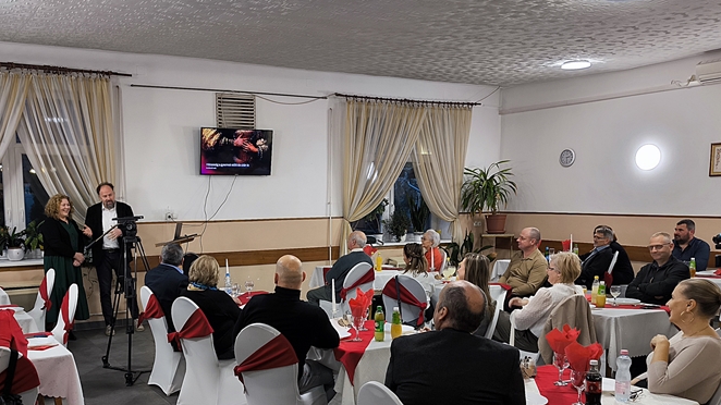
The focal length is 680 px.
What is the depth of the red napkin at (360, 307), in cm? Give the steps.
Edge pixels: (372, 288), (357, 326)
Real size ~ 24.6 cm
Apparent size = sqrt((372 - 357)**2 + (326 - 288)**2) = 41 px
Depth = focal length * real size / apparent size = 680 * 24.6 / 41 = 408.0 cm
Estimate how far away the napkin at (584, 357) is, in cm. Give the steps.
Edge pixels: (564, 352), (603, 352)
Real size ~ 16.6 cm
Apparent size = 603 - 564 = 39 px
Depth = focal length * real size / apparent size = 680 * 16.6 / 39 = 289.4 cm
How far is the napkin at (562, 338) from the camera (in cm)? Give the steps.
Edge pixels: (576, 328), (554, 352)
Real size ~ 15.2 cm
Apparent size = sqrt((576 - 554)**2 + (352 - 328)**2) = 33 px
Depth = focal length * real size / apparent size = 680 * 15.2 / 33 = 313.2 cm
